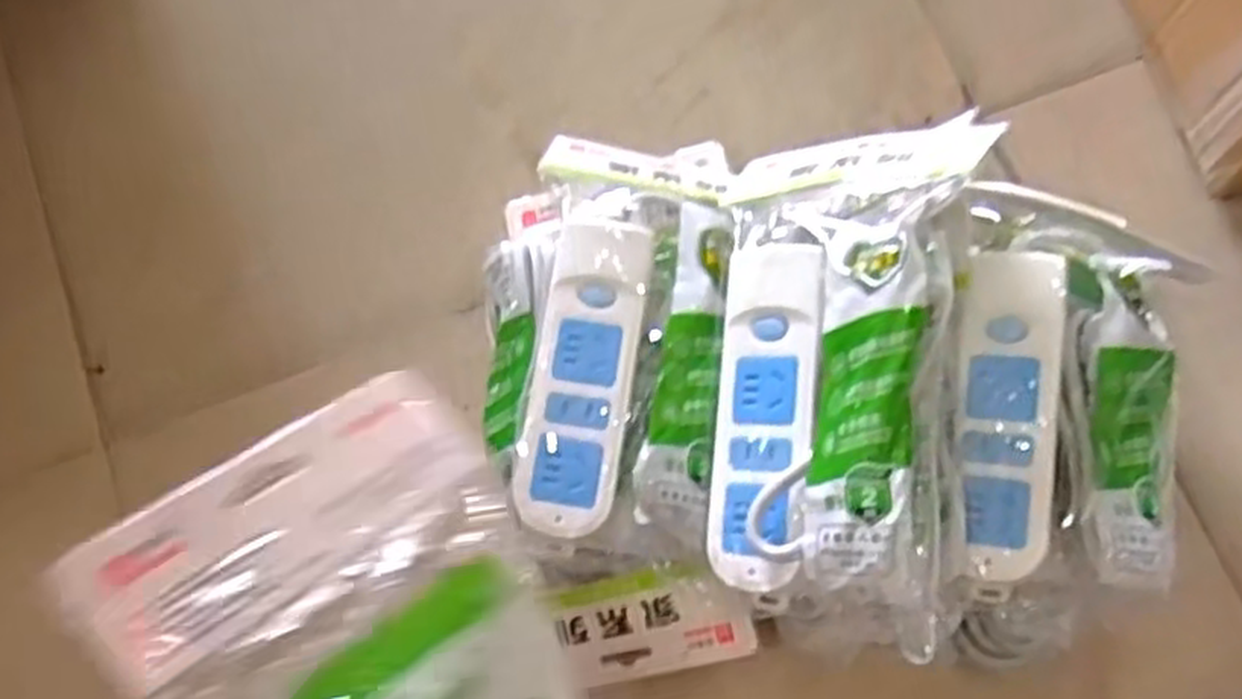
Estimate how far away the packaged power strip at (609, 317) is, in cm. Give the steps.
Edges: (639, 153), (603, 534)
True span ≈ 21.2 cm
Span in the image = √((639 − 603)² + (534 − 153)²) = 383 px
Focal length ≈ 990 px
Distance = focal length × true span / span in the image = 990 × 21.2 / 383 = 54.8 cm
